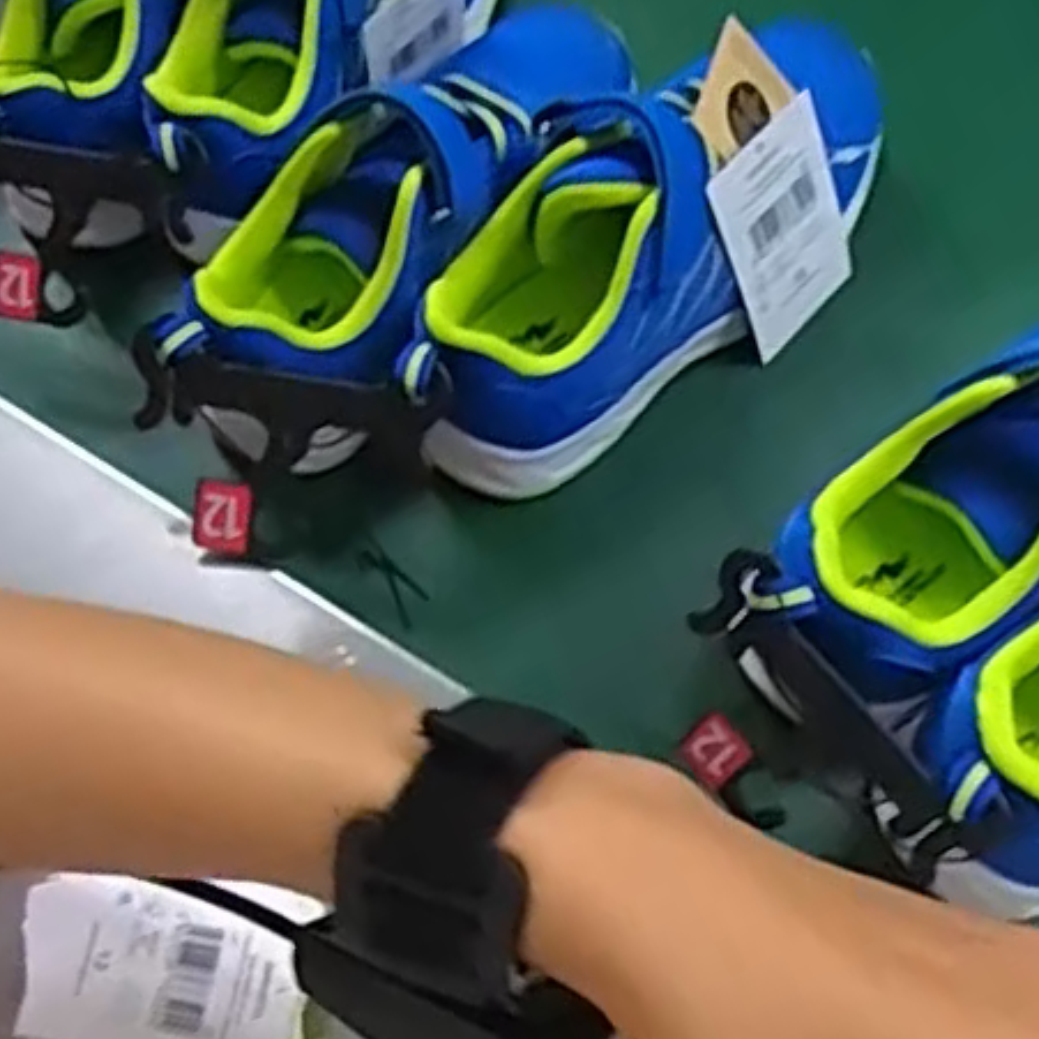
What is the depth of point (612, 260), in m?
0.417
